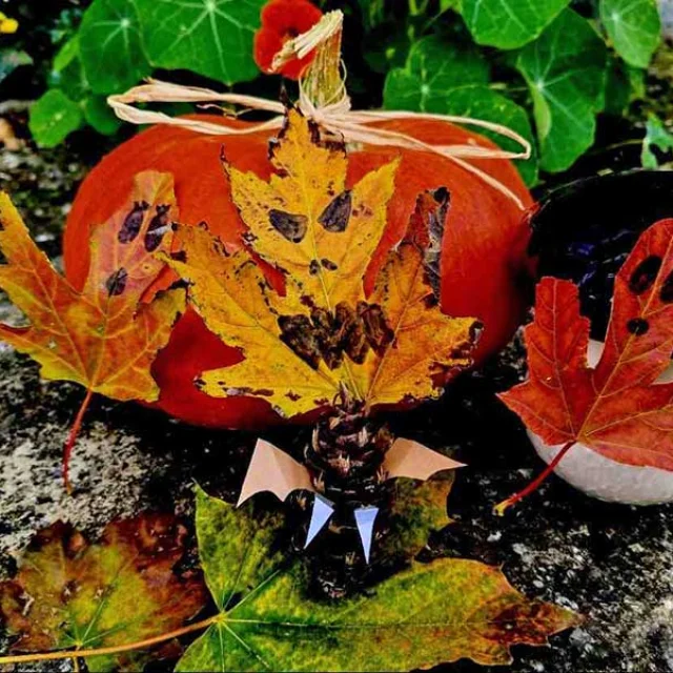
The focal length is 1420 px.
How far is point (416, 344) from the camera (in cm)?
49.8
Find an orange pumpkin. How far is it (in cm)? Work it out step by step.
Pixel: (209, 201)
Opposite edges: (64, 248), (528, 232)
Span in pixels = √((528 − 64)² + (248 − 232)²) = 464 px
Real span ≈ 19.6 cm
Distance = focal length × real span ÷ span in pixels = 1420 × 19.6 ÷ 464 = 60.0 cm
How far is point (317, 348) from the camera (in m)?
0.497
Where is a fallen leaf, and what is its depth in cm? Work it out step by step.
Pixel: (357, 623)
Opposite edges: (211, 591), (574, 623)
Span in pixels = √((574 − 211)² + (623 − 591)²) = 364 px
Real span ≈ 12.4 cm
Distance = focal length × real span ÷ span in pixels = 1420 × 12.4 ÷ 364 = 48.4 cm
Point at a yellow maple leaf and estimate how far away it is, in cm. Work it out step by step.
Pixel: (343, 319)
Opposite edges: (182, 227), (444, 382)
Span in pixels = √((444 − 182)² + (382 − 227)²) = 304 px
Real span ≈ 10.7 cm
Distance = focal length × real span ÷ span in pixels = 1420 × 10.7 ÷ 304 = 50.0 cm
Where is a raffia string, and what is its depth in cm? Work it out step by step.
Pixel: (319, 114)
Opposite edges: (110, 98), (530, 148)
Span in pixels = √((530 − 110)² + (148 − 98)²) = 423 px
Real span ≈ 17.8 cm
Distance = focal length × real span ÷ span in pixels = 1420 × 17.8 ÷ 423 = 59.8 cm
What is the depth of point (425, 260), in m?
0.487
